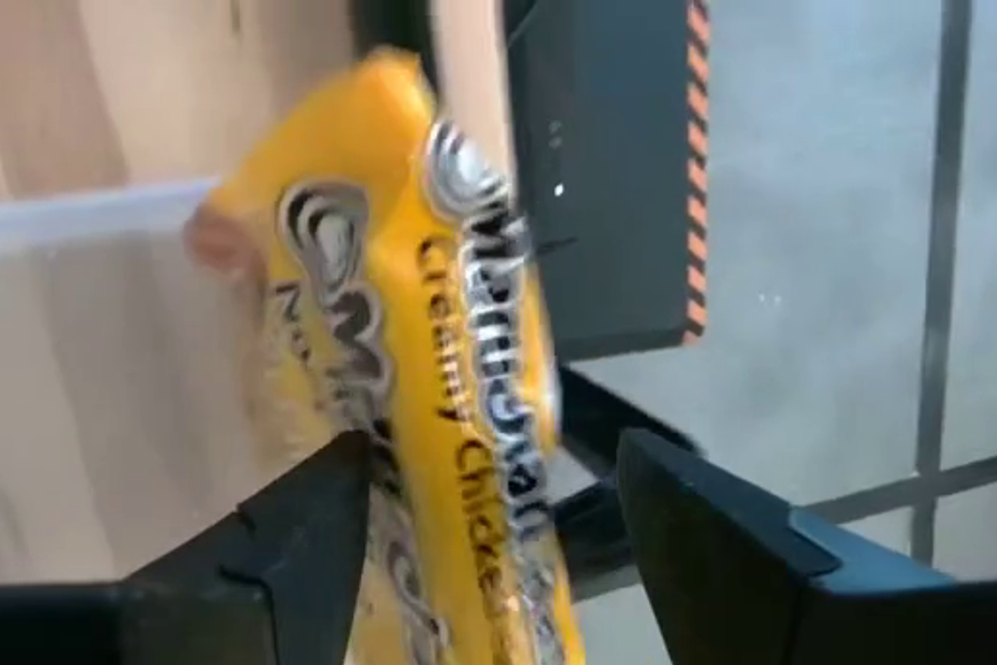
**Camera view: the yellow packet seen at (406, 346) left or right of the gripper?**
Left, as far as I can tell.

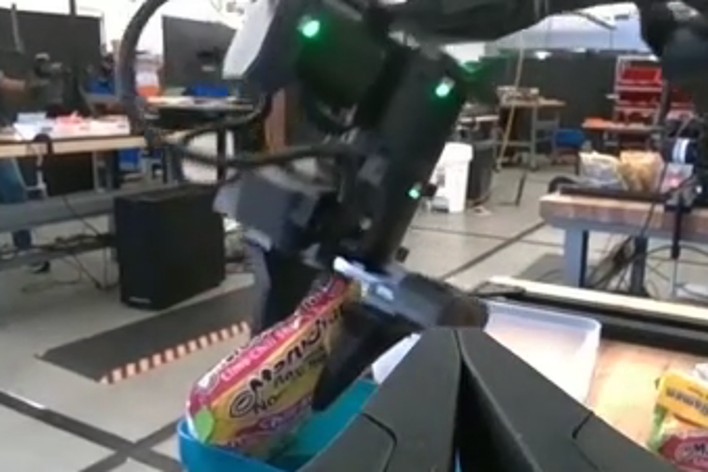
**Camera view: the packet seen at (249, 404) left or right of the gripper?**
Left, as far as I can tell.

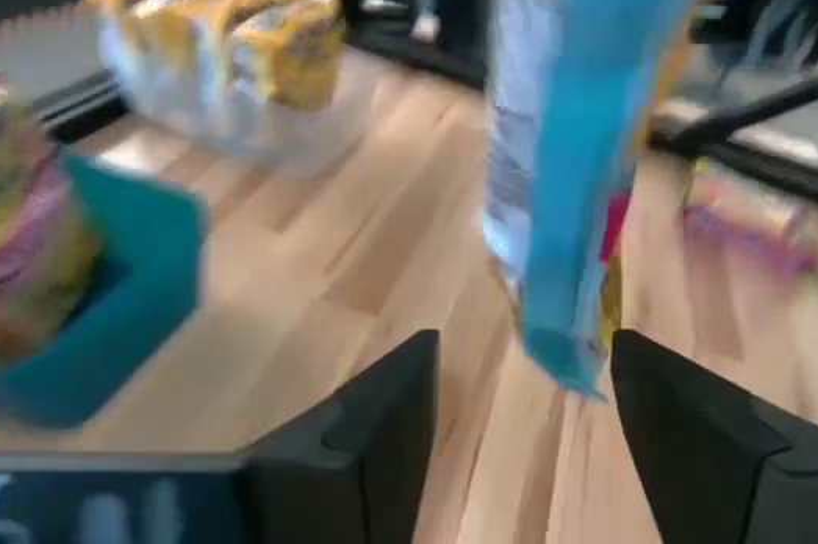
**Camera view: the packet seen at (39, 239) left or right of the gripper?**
Left, as far as I can tell.

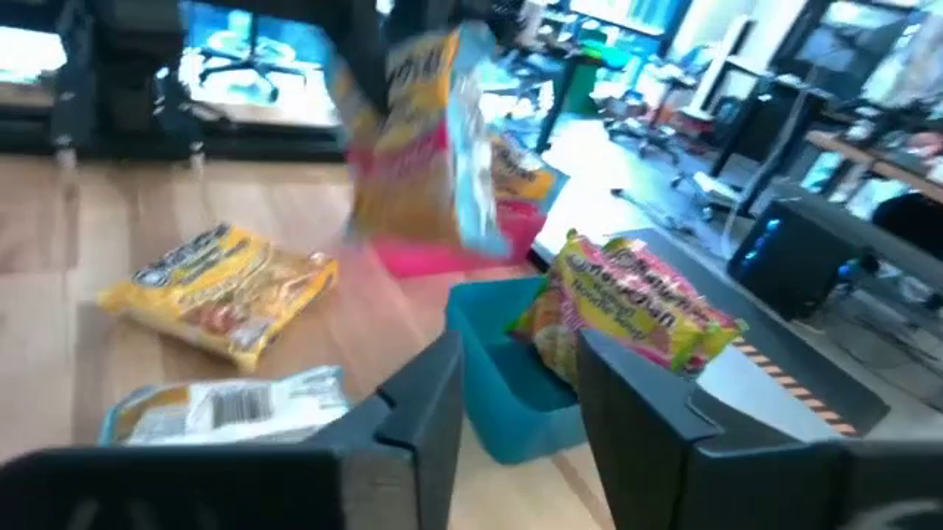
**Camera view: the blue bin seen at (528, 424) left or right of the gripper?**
Right, as far as I can tell.

